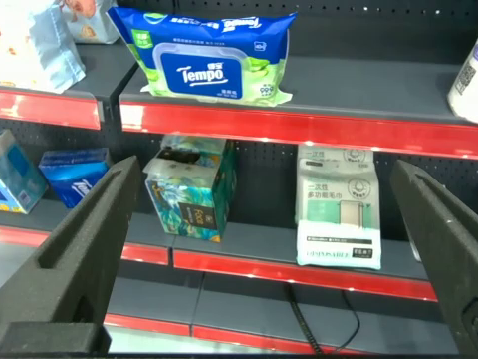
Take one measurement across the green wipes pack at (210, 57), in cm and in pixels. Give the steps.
Physical span ~ 17.3 cm
Edges: (134, 54), (285, 60)
Span in the image = sqrt((285 - 134)**2 + (60 - 54)**2) = 151 px
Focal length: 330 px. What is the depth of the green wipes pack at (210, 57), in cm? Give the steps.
Distance from the camera = focal length * physical span / span in the image = 330 * 17.3 / 151 = 37.8 cm
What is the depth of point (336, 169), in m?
0.708
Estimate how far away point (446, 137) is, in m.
0.389
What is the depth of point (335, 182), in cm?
69.2
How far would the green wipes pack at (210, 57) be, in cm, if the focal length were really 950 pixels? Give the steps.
Distance from the camera = focal length * physical span / span in the image = 950 * 17.3 / 151 = 108.8 cm
